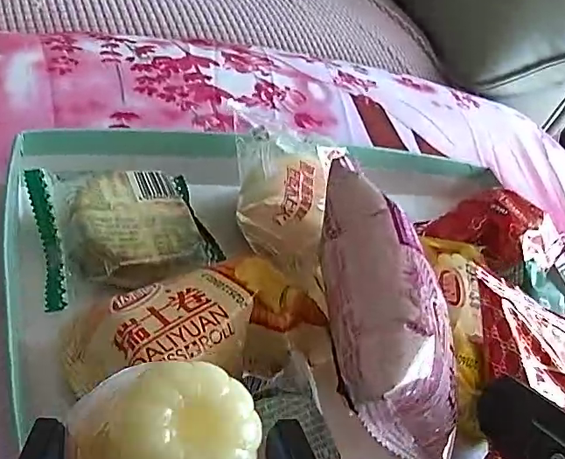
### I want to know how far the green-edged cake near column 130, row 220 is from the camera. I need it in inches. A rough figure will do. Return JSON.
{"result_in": 8}

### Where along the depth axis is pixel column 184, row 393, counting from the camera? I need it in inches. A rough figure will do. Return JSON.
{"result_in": 4}

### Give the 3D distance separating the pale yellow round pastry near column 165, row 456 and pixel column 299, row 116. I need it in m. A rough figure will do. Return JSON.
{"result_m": 0.28}

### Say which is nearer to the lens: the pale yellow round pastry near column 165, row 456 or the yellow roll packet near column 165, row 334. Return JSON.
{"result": "pale yellow round pastry"}

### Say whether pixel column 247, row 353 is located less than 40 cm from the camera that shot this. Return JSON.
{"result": true}

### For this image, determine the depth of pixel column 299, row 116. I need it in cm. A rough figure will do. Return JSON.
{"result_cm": 34}

